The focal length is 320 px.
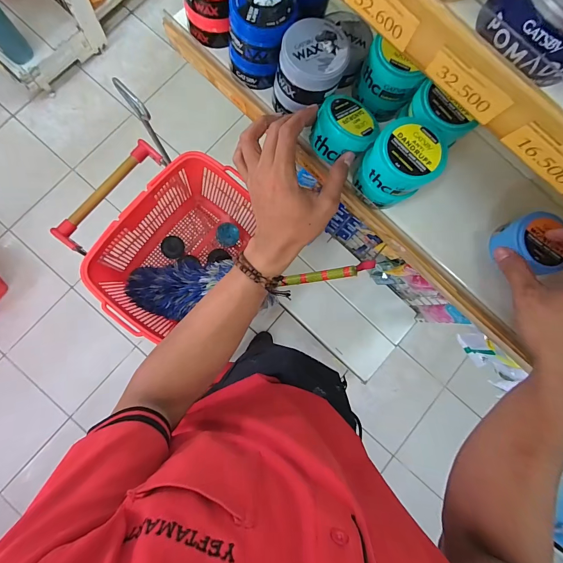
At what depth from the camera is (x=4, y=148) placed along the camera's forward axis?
1.481 meters

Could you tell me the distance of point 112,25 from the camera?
5.248 ft

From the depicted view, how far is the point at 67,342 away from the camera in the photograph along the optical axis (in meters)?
1.531

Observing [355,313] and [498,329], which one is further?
[355,313]

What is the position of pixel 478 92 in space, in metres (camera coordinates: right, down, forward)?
(0.115, -0.112, 0.196)

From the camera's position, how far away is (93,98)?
152.7cm

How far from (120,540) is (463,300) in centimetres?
39.3

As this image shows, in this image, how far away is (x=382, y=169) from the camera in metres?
0.326

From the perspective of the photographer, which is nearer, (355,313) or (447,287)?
(447,287)

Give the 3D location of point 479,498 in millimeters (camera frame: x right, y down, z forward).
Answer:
(224, 248, 394)

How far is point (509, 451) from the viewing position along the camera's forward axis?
14.45 inches

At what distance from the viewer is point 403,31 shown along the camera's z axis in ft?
0.648

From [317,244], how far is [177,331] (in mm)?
1133

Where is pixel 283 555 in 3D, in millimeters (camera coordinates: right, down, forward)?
(0, 182, 219)

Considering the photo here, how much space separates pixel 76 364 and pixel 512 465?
176.8 centimetres

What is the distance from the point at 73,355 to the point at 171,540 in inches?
65.88

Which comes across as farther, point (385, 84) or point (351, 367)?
point (351, 367)

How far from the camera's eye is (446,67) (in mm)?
197

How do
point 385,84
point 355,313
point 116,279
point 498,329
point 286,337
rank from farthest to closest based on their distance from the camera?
1. point 286,337
2. point 355,313
3. point 116,279
4. point 498,329
5. point 385,84

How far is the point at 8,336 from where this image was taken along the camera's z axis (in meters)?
1.418

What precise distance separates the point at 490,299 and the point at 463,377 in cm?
143.3

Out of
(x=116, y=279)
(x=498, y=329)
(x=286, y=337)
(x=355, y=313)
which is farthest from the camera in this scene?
(x=286, y=337)

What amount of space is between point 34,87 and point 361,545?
2.092 meters
